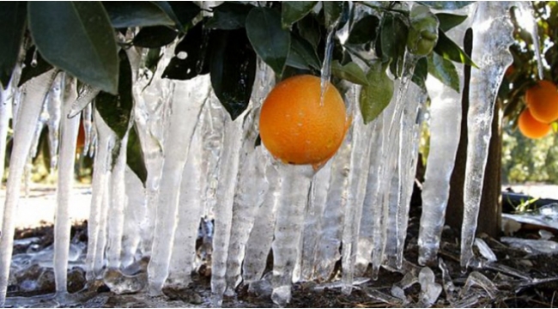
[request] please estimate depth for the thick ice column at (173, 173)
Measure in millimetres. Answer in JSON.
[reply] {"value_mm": 825}
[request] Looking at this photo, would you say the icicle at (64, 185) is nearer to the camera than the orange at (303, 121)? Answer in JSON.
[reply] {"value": false}
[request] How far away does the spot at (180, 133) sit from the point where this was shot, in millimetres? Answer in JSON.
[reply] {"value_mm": 823}
